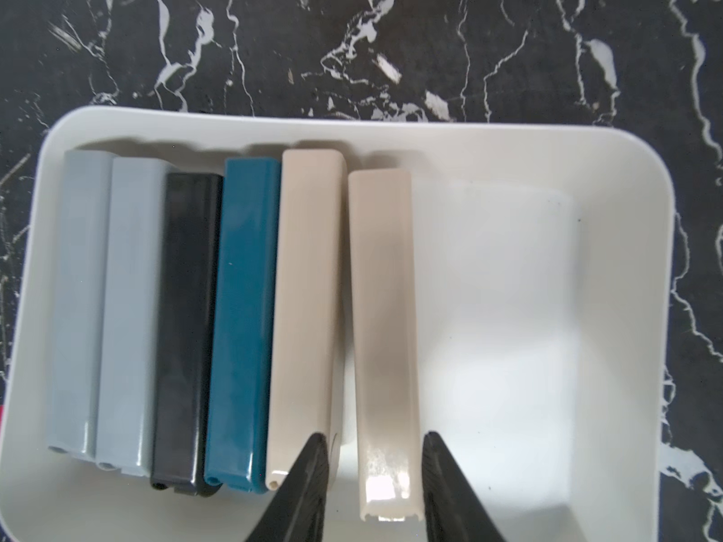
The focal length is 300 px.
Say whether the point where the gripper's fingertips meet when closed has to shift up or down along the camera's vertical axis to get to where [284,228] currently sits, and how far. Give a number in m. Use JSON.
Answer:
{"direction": "up", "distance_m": 0.068}

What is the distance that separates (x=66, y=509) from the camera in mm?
149

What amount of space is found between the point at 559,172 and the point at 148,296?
0.19m

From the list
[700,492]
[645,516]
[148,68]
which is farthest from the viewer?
[148,68]

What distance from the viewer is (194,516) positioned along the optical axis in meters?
0.15

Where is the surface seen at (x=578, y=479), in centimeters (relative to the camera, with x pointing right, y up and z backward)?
(10.1, -9.0, -13.5)

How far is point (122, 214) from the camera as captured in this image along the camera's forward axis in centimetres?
14.4

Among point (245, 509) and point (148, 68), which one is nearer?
point (245, 509)

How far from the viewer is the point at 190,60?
19.0cm

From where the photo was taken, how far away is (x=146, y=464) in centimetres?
13.9

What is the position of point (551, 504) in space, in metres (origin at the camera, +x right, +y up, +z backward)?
(0.092, -0.105, -0.141)

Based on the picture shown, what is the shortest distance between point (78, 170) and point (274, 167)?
9.6 centimetres

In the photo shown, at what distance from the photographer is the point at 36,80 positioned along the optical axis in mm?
207

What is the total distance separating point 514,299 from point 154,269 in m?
0.17

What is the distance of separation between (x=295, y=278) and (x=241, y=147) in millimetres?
65

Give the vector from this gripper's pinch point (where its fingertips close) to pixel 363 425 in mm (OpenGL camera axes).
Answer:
(-5, -7, -27)

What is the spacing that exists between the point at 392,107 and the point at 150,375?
0.17 metres

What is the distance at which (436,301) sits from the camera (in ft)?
0.51

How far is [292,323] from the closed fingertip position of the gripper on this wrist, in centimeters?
5.6

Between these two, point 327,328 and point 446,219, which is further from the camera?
point 446,219

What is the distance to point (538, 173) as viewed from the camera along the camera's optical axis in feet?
0.46

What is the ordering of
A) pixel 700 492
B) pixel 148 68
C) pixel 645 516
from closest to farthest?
pixel 645 516, pixel 700 492, pixel 148 68

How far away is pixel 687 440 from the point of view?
0.442 feet

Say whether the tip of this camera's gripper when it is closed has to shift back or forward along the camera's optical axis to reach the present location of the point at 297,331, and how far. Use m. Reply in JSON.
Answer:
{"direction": "forward", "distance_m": 0.032}

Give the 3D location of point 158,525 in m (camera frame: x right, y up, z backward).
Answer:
(-0.093, -0.110, -0.145)

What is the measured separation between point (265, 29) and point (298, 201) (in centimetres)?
12.2

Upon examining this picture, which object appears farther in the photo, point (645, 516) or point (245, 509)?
point (245, 509)
